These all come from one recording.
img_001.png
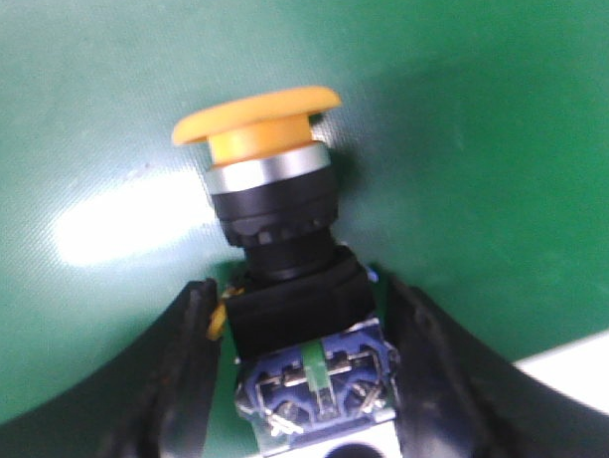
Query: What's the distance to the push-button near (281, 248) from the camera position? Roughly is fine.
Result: I'd say 11 centimetres.
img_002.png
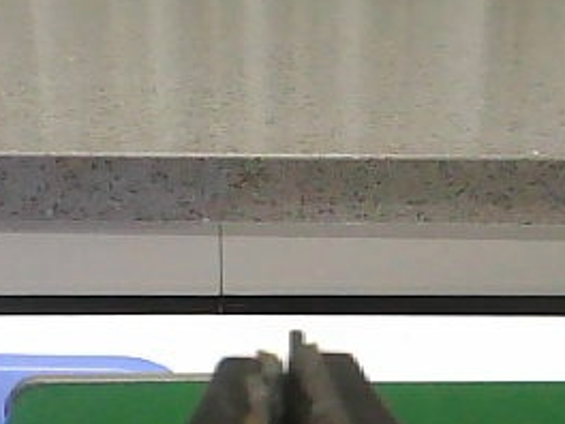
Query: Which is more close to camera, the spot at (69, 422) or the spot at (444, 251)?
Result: Going with the spot at (69, 422).
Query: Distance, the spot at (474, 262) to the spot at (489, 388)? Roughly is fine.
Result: 21 centimetres
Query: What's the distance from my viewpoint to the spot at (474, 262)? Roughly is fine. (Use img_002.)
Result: It's roughly 60 centimetres from the lens.
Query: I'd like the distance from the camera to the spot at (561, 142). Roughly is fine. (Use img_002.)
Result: Estimated at 59 centimetres.
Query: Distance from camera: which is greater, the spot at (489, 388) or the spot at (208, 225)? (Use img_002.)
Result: the spot at (208, 225)
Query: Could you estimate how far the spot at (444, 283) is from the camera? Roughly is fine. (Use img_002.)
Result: Somewhere near 60 centimetres.
